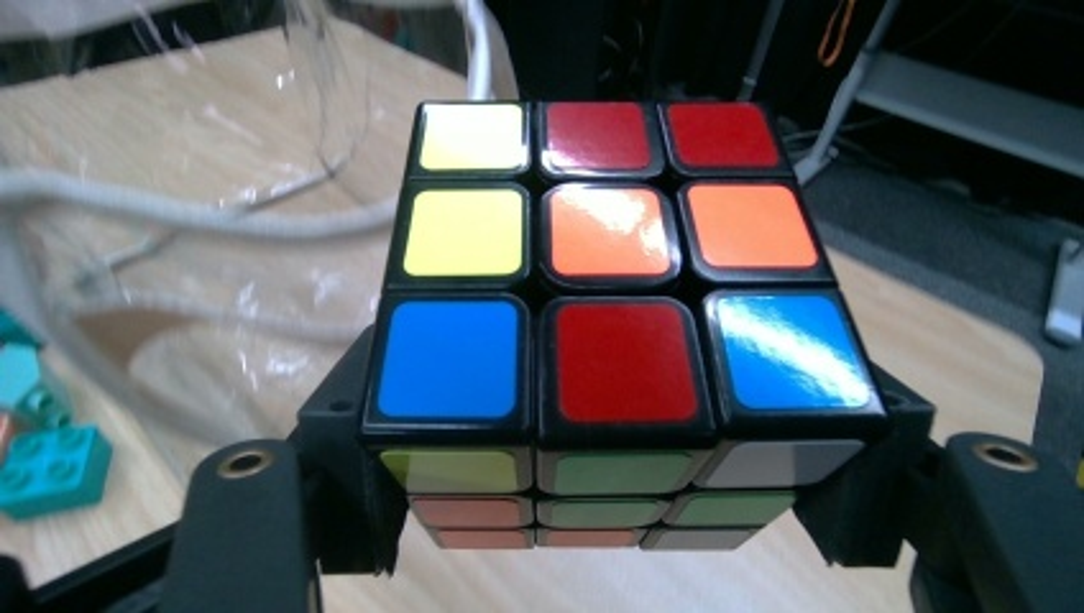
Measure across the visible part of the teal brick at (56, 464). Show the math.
Real size ≈ 3.4 cm
Endpoints: (56, 430), (56, 509)
Size in the image = 509 - 430 = 79 px
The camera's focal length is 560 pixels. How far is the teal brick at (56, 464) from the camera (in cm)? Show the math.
Distance = focal length * real size / size in the image = 560 * 3.4 / 79 = 24.1 cm
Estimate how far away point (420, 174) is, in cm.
8.1
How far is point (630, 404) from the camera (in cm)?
6.2
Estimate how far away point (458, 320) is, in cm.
6.8
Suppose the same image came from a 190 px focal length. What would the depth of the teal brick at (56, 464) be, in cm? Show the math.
Distance = focal length * real size / size in the image = 190 * 3.4 / 79 = 8.2 cm
